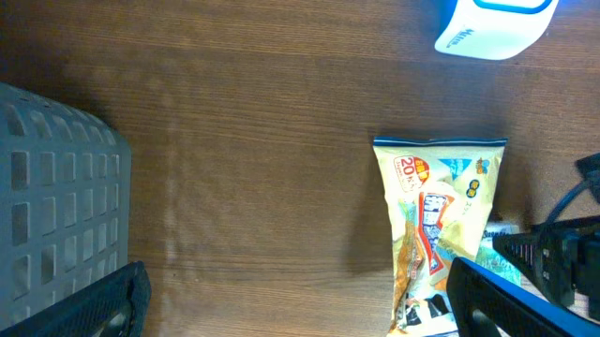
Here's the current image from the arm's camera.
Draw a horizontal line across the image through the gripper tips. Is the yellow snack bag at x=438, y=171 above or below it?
Above.
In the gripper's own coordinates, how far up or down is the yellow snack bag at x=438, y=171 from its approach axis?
7.2 centimetres down.
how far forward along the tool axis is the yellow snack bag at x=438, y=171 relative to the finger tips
21.7 centimetres.
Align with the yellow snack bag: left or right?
Right.
